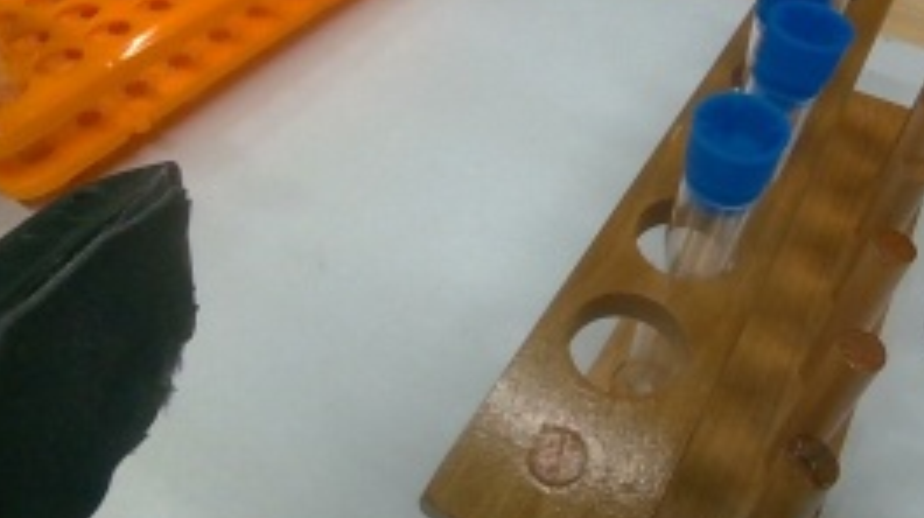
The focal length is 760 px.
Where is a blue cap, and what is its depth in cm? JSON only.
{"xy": [736, 127], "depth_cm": 13.3}
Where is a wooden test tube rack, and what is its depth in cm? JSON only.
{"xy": [593, 474], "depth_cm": 12.7}
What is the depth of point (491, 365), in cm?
23.7
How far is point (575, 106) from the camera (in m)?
0.323
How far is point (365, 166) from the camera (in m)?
0.302
